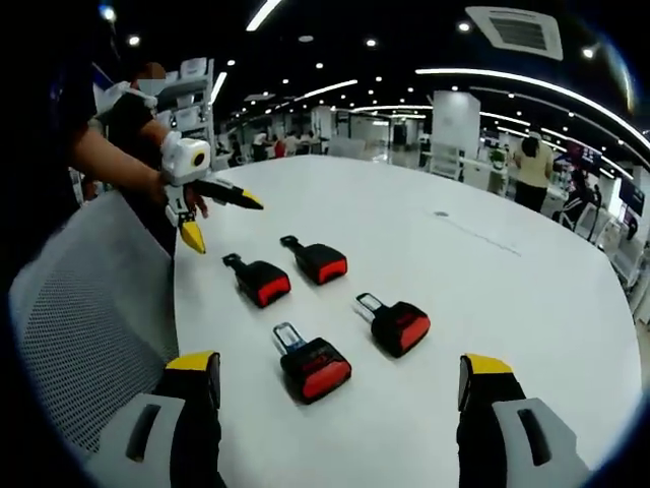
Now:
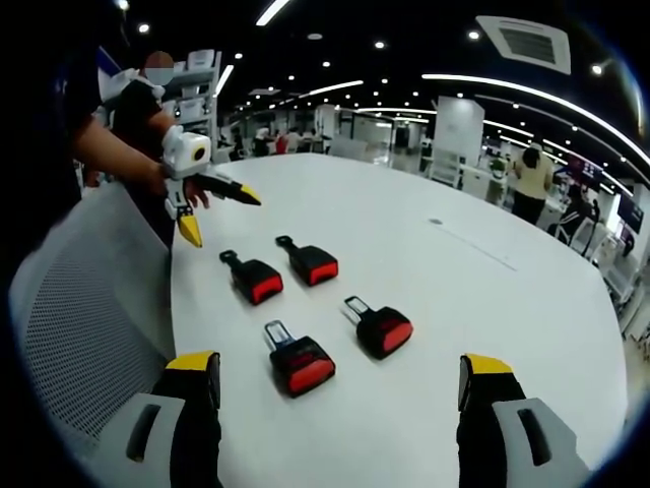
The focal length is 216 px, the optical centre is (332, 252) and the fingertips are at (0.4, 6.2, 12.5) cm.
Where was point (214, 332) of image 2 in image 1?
[221, 339]
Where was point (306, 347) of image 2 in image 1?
[319, 349]
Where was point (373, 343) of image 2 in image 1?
[389, 340]
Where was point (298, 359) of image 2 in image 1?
[311, 362]
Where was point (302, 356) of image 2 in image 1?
[315, 359]
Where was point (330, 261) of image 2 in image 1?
[338, 258]
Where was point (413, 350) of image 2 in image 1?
[432, 345]
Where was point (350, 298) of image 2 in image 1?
[362, 295]
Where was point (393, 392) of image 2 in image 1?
[413, 391]
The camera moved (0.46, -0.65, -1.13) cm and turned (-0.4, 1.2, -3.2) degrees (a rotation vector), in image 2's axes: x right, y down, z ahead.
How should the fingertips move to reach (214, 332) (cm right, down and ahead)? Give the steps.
Same point in image 1: (221, 339)
Lens distortion: too large to triangulate
Depth ≈ 22.4 cm
Right of the camera ≈ -14.5 cm
Down from the camera ≈ 9.9 cm
Offset = (right, down, depth) - fingertips = (-14.5, 9.9, 22.4) - (0.4, 6.2, 12.5) = (-14.9, 3.7, 9.9) cm
Between the fingers? no
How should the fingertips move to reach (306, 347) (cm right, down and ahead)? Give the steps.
Same point in image 1: (319, 349)
Lens distortion: small
Without the rotation = (319, 349) rotated by (0.4, -1.2, 3.2) degrees = (309, 346)
Shift in x = 309 - 306 = 3 px, too small to triangulate
Depth ≈ 18.9 cm
Right of the camera ≈ -2.5 cm
Down from the camera ≈ 8.9 cm
Offset = (right, down, depth) - fingertips = (-2.5, 8.9, 18.9) - (0.4, 6.2, 12.5) = (-2.9, 2.7, 6.4) cm
Between the fingers? no
